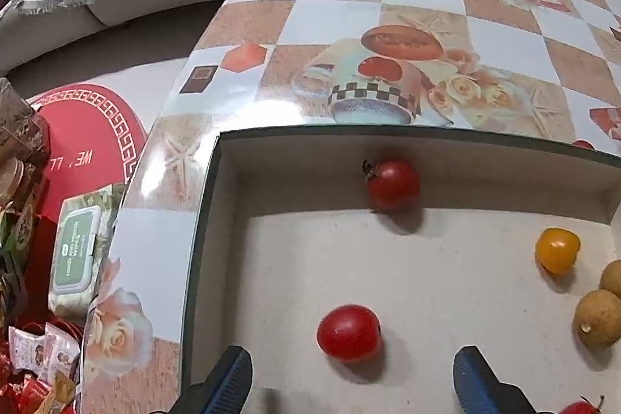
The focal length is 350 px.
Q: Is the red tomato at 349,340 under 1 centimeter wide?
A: no
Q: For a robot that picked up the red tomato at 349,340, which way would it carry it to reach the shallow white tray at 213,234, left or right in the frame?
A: left
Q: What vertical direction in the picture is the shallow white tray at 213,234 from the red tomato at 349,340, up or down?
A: up
